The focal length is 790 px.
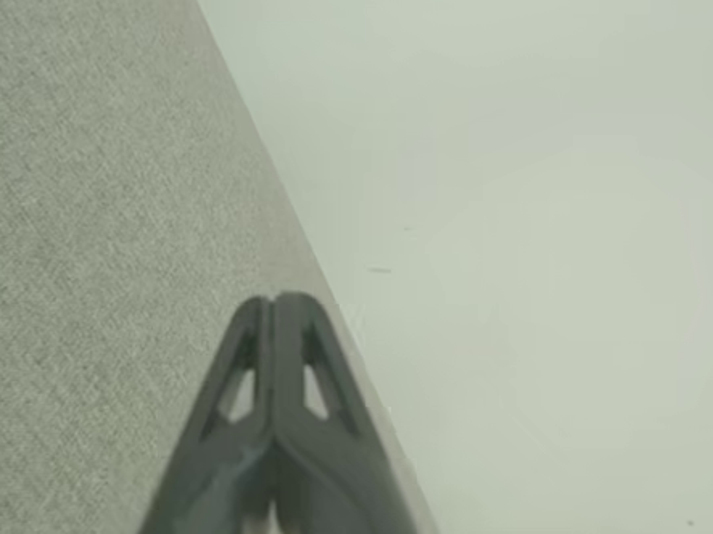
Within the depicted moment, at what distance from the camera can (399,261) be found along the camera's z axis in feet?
2.264

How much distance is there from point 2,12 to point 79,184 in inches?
2.59

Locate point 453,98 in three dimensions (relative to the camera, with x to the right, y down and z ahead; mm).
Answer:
(74, -131, 625)

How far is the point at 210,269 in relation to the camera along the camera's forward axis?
351 millimetres

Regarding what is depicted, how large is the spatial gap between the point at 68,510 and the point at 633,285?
58.7cm

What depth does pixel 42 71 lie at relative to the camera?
0.910 feet

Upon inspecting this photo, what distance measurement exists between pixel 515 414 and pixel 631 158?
26.6cm

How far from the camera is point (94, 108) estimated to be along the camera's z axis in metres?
0.307

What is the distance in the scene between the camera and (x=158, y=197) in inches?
13.09

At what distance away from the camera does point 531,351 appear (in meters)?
0.736

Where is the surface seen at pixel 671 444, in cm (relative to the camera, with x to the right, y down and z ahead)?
(30.5, 17.3, 78.5)

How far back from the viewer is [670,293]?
2.320ft

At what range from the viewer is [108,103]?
0.319 metres

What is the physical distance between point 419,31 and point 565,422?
0.401m

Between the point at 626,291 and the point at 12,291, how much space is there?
59.1cm

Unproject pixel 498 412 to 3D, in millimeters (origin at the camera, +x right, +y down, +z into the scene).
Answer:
(136, 141, 767)

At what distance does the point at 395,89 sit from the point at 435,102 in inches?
1.30

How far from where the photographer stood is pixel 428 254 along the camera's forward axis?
68.9 centimetres
